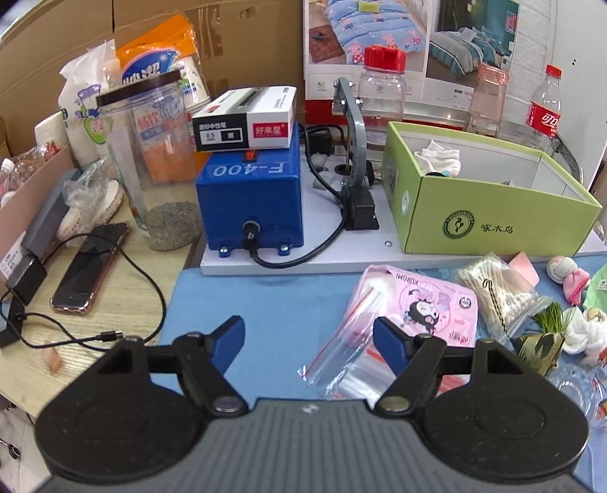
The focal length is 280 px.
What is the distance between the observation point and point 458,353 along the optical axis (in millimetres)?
85

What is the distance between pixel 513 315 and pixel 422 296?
100 mm

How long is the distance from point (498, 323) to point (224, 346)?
229 millimetres

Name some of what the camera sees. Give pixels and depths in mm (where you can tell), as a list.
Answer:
- green box [494, 224]: 244 mm
- pink Kuromi pack [422, 304]: 209 mm
- white sock [437, 157]: 342 mm
- clear jar [151, 159]
- phone [88, 265]: 291 mm
- zip bag [349, 364]: 202 mm

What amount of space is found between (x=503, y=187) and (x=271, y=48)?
38.9 centimetres

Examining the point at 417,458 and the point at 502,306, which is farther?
the point at 502,306

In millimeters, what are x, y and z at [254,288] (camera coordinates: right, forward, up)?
(-47, 269, -40)

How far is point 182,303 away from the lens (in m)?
0.255

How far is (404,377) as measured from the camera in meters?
0.070

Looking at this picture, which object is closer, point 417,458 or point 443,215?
point 417,458

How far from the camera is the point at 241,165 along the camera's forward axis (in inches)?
10.04

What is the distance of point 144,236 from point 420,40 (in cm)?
51.0

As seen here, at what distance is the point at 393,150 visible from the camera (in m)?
0.317

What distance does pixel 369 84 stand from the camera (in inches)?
12.53

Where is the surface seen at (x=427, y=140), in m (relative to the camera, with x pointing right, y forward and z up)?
(0.169, 0.343, 0.146)

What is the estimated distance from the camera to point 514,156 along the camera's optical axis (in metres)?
0.335

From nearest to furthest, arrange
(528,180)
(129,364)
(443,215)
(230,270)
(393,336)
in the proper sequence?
(129,364), (393,336), (443,215), (230,270), (528,180)

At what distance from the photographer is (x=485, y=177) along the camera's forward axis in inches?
14.32
